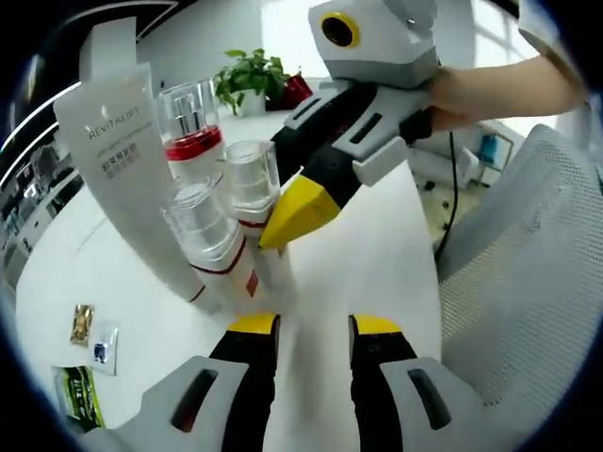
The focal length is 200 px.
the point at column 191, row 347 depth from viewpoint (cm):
12.4
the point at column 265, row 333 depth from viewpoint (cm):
8.7
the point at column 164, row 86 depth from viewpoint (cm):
191.9
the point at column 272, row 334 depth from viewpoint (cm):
8.7
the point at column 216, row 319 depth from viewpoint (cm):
14.7
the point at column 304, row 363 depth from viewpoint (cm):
12.2
